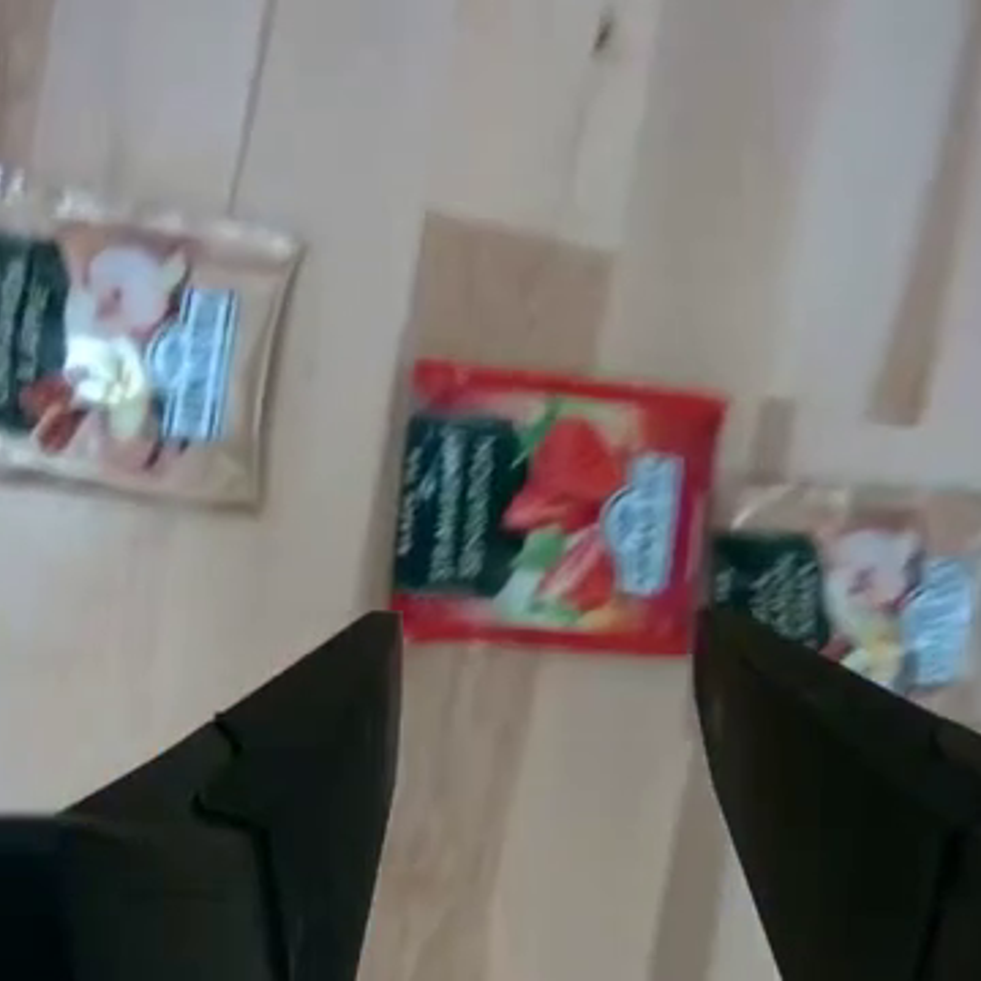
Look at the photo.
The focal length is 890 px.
How far does the red sachet @ (x=557, y=510) sit to either side of the jaws (millimetres)?
=> right 9 mm
Along the approach direction, how far is the red sachet @ (x=557, y=510) past the fingertips (millimetres)?
=> approximately 99 mm
